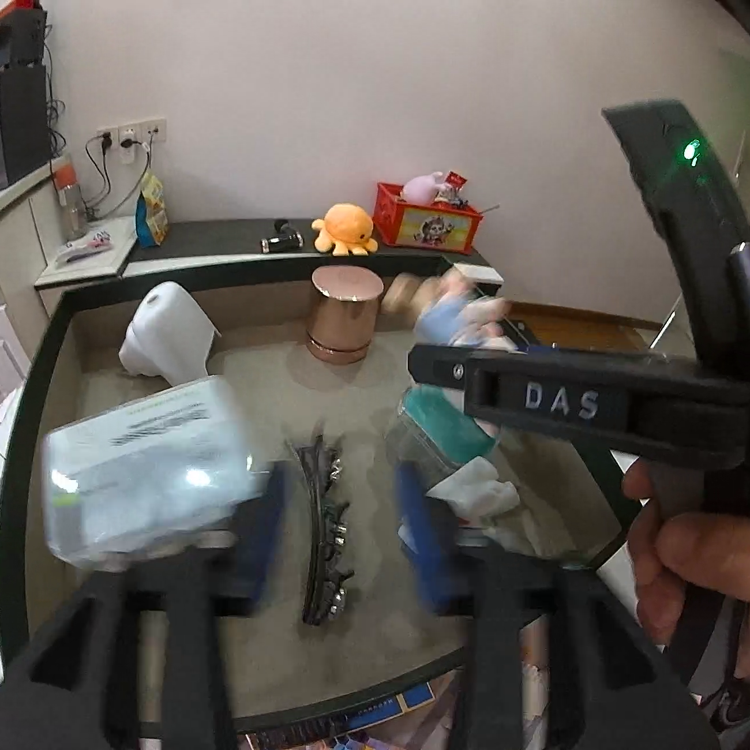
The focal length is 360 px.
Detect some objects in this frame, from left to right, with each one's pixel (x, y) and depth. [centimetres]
clear water bottle: [74, 220]; 83.1 cm
yellow blue snack bag: [152, 221]; 89.0 cm
black hair clip: [321, 464]; 17.5 cm
rose gold canister: [340, 328]; 21.9 cm
orange octopus plush: [345, 229]; 94.1 cm
pink plush toy: [423, 190]; 101.0 cm
red toy box: [442, 227]; 106.8 cm
white crumpled tissue: [474, 492]; 12.8 cm

